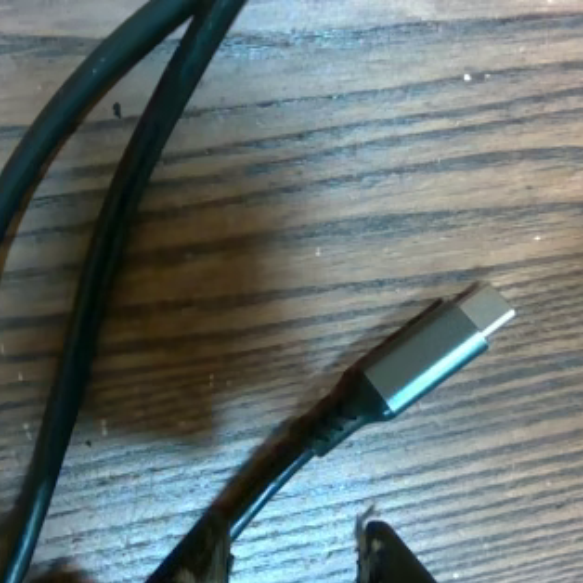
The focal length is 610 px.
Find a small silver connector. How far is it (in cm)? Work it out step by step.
Position in the image: (431, 349)
Opposite edges: (416, 318), (455, 370)
Apparent size = sqrt((455 - 416)**2 + (370 - 318)**2) = 65 px
Actual size ~ 1.2 cm
Depth = focal length * actual size / apparent size = 610 * 1.2 / 65 = 11.3 cm
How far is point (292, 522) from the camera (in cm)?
11.9
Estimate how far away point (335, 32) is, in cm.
9.6
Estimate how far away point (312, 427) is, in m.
0.111
